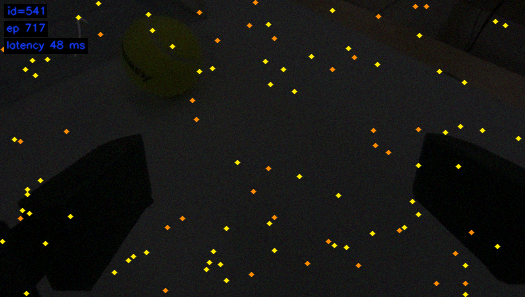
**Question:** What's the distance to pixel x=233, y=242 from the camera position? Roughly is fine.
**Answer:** 175 millimeters

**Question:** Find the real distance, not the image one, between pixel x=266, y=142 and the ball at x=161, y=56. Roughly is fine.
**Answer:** 106 millimeters

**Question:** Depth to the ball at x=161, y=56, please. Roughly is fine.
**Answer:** 205 millimeters

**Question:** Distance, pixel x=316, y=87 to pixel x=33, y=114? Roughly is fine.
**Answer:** 258 millimeters

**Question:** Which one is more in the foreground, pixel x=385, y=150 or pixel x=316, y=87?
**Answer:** pixel x=385, y=150

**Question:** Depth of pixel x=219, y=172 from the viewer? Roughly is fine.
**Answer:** 206 millimeters

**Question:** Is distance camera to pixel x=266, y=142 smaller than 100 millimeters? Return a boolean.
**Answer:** false

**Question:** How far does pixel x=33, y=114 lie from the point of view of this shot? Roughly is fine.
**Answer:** 234 millimeters

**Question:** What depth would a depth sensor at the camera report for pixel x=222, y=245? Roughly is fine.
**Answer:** 173 millimeters

